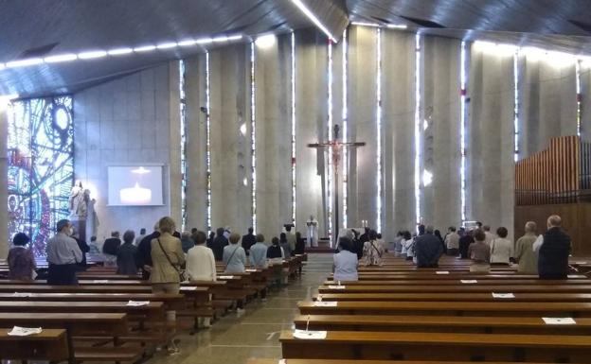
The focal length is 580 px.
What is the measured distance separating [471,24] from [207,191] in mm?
10153

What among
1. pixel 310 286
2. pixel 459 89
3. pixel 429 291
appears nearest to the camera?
pixel 429 291

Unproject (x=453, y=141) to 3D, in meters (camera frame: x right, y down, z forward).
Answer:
(5.19, -1.34, 19.25)

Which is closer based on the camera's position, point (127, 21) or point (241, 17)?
point (127, 21)

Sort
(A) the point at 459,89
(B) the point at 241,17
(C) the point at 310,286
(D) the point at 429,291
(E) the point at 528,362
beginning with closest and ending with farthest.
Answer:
(E) the point at 528,362, (D) the point at 429,291, (C) the point at 310,286, (B) the point at 241,17, (A) the point at 459,89

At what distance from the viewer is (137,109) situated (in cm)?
1822

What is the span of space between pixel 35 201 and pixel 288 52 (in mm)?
10799

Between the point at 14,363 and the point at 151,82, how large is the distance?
13.7 metres

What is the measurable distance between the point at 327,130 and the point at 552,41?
1091 centimetres

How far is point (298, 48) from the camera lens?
22688 mm

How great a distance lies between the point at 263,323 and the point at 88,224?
11.2 metres

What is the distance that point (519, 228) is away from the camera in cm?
1379

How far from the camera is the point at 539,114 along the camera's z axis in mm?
15727

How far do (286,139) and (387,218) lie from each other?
16.4ft

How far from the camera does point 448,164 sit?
1930cm

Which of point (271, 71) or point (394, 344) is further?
point (271, 71)

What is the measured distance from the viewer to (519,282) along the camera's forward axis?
665 cm

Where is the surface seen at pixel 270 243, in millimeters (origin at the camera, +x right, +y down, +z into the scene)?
(-941, 2309, 21922)

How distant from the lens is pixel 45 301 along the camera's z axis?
565 centimetres

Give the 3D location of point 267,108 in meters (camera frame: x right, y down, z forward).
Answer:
(-1.06, -2.79, 22.08)

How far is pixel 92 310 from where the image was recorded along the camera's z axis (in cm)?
504

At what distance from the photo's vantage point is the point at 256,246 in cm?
1032

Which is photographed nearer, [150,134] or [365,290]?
[365,290]
